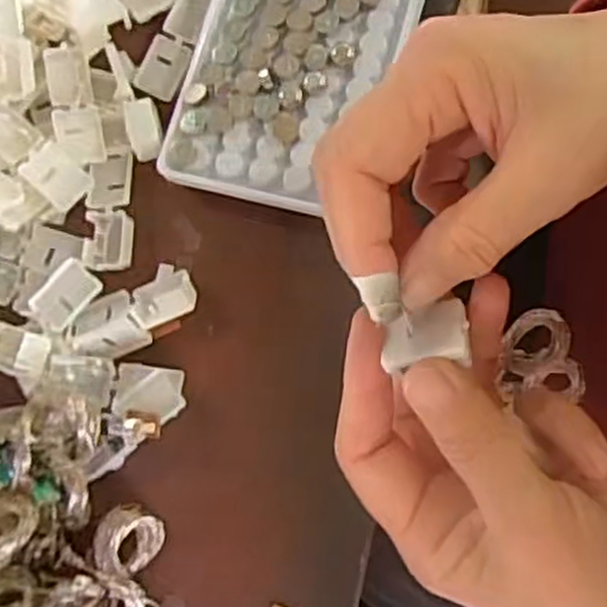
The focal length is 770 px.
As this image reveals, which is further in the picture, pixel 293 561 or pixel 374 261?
pixel 293 561

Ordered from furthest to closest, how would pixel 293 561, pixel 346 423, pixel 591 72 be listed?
pixel 293 561 → pixel 346 423 → pixel 591 72

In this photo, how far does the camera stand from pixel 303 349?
346 millimetres

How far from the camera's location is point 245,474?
0.34 meters

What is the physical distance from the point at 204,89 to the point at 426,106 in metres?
0.17

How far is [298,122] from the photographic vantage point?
0.34 m

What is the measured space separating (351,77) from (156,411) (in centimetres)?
16.7

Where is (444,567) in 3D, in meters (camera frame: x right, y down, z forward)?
(0.044, 0.079, 0.241)

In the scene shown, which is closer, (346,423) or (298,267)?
(346,423)

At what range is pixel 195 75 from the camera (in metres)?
0.35

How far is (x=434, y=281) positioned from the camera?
222 millimetres

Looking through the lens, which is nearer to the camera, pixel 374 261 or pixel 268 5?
pixel 374 261

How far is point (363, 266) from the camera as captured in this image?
0.22 metres

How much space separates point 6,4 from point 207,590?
0.26m

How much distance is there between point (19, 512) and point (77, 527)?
0.084ft

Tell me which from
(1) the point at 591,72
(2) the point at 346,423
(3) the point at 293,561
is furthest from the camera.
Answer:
(3) the point at 293,561

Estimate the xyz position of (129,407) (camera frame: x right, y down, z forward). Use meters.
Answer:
(-0.071, 0.042, 0.348)

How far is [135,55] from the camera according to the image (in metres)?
0.38

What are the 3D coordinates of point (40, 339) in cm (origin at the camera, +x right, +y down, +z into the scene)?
(-10.6, 1.3, 34.3)

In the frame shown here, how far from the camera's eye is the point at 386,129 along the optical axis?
0.21m

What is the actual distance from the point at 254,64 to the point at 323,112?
3.8cm

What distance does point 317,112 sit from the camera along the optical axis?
1.118ft

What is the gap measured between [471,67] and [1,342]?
9.60 inches
